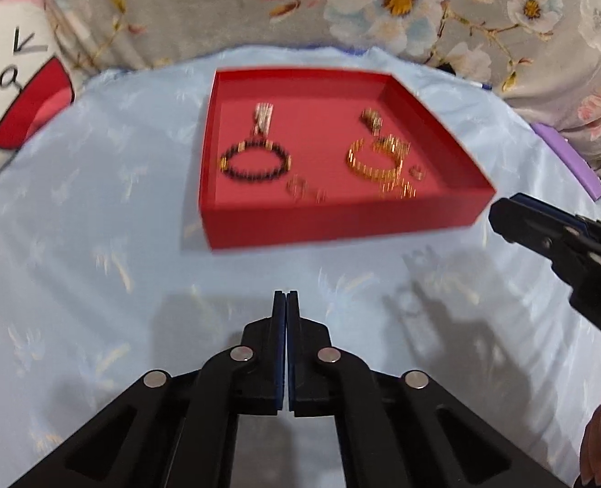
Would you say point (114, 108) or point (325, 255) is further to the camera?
point (114, 108)

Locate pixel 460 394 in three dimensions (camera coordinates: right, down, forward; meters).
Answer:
(0.108, 0.103, 0.146)

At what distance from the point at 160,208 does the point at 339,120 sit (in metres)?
0.229

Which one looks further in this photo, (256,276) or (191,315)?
(256,276)

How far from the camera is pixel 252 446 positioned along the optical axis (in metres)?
0.123

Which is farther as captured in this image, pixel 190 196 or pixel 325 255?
pixel 190 196

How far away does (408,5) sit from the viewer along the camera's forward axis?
12.72 inches

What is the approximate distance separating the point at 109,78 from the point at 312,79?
1.250ft

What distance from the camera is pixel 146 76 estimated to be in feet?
1.117

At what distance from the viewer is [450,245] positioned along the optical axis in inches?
8.71

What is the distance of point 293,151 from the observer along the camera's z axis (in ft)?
0.886

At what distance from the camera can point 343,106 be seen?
33.7cm

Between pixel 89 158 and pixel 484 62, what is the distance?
719 millimetres

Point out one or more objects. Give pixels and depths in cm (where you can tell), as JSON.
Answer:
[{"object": "red tray", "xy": [331, 221], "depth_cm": 18.7}, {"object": "pale blue palm-print cloth", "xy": [57, 294], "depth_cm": 15.3}, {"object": "dark beaded bracelet", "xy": [254, 164]}, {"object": "gold bracelet", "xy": [374, 160]}]

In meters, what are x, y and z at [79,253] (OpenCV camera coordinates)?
(-0.179, 0.011, 0.177)

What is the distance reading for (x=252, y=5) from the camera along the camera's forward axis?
32.5 centimetres

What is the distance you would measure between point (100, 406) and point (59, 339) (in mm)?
59

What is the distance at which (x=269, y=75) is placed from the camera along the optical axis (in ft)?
1.001
